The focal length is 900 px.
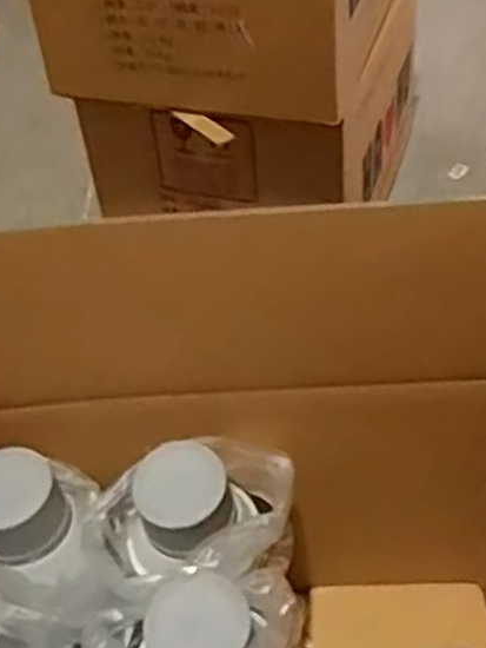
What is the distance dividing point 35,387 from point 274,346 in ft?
0.89

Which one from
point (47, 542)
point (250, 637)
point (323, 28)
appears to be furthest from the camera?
point (323, 28)

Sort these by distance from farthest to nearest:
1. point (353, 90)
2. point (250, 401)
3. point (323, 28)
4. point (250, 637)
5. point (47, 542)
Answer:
point (353, 90)
point (323, 28)
point (250, 401)
point (47, 542)
point (250, 637)

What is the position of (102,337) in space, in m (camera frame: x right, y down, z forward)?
(-0.155, 0.015, 0.999)

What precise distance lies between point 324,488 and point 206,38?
65.4 cm

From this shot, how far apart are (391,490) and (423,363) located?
0.21 m

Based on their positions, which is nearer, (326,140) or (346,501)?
(346,501)

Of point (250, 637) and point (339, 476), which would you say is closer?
point (250, 637)

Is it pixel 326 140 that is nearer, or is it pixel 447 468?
pixel 447 468

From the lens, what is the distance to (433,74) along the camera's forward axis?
2.12 metres

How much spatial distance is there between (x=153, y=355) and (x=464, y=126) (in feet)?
4.52

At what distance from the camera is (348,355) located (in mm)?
1019

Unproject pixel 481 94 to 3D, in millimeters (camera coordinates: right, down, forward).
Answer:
(595, -570, 2196)

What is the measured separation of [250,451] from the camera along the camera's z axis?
1.04m

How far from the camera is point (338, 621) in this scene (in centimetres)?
122.3

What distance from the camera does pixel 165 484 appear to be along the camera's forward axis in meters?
0.92

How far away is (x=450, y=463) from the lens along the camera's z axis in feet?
3.56

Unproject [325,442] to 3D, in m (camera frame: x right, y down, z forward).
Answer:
(0.101, 0.145, 1.112)

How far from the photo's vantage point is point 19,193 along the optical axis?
2.01 meters

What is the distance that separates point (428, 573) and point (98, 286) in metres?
0.63

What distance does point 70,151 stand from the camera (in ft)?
6.61

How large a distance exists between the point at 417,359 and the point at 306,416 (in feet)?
0.52

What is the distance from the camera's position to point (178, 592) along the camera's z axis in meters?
0.84
